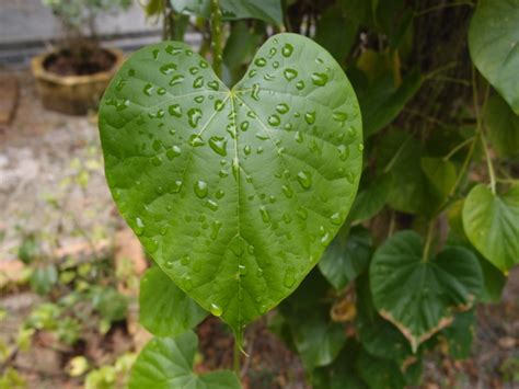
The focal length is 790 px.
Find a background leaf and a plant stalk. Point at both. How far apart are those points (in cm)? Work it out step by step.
Background leaf: at (422, 285), depth ≈ 45.4 cm
Plant stalk: at (428, 241), depth ≈ 46.0 cm
Difference in the image plane ≈ 2.5 cm
Depth difference = 46.0 - 45.4 = 0.6 cm
Straight-line distance = √(difference in the image plane² + depth difference²) = √(2.5² + 0.6²) = 2.6 cm
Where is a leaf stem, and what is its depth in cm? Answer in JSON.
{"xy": [481, 129], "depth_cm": 43.2}
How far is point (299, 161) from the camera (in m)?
0.304
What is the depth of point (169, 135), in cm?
30.4
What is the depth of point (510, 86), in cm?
34.8
